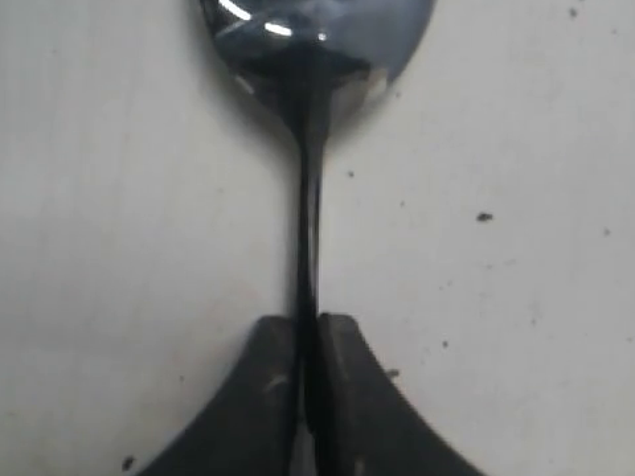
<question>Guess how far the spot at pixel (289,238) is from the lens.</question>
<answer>Approximately 4.3 inches.</answer>
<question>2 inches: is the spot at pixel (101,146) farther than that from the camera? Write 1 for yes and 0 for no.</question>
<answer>1</answer>
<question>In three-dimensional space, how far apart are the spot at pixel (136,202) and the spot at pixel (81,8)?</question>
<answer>Close to 1.2 inches.</answer>
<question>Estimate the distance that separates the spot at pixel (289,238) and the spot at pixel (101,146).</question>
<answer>roughly 1.3 inches</answer>
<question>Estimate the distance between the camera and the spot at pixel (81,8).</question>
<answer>The camera is 3.7 inches from the spot at pixel (81,8).</answer>
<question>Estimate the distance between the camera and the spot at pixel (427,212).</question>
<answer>About 4.4 inches from the camera.</answer>
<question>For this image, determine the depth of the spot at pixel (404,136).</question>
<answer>Close to 4.2 inches.</answer>
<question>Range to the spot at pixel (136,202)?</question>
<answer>I'd estimate 4.1 inches.</answer>
